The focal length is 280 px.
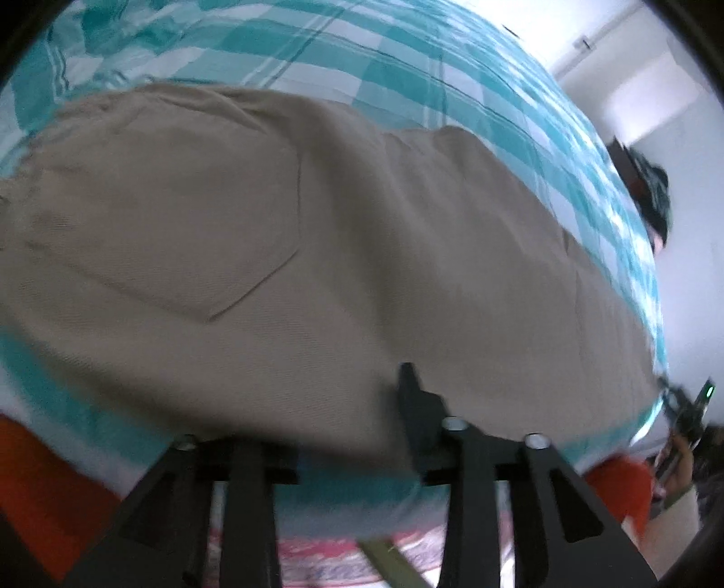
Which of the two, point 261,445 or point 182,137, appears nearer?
point 261,445

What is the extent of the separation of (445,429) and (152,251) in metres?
0.125

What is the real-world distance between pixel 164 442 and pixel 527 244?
266mm

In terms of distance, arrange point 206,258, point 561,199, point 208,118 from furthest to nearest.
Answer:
point 561,199
point 208,118
point 206,258

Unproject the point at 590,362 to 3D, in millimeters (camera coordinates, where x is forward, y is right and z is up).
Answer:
(194, 218, -60)

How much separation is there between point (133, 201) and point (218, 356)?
0.269 ft

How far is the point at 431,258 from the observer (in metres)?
0.145

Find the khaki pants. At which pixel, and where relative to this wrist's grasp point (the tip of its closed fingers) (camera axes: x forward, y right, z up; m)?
(254, 235), offset (-0.010, -0.049, 0.064)

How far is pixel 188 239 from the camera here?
3.82 inches

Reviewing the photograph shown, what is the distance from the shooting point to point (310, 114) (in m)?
0.152

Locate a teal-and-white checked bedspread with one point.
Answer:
(407, 59)

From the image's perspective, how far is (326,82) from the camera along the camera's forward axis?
197 mm

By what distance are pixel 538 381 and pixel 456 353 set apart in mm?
78

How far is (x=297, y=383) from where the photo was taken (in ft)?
0.343

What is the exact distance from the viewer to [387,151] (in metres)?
0.170

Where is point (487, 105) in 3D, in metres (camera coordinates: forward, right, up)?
(0.291, 0.177, 0.270)

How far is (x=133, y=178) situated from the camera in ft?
0.300

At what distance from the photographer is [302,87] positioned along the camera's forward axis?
7.31 inches

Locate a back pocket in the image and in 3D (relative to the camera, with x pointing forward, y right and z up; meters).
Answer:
(180, 217), at (0.100, -0.078, 0.036)

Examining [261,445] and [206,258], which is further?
[206,258]
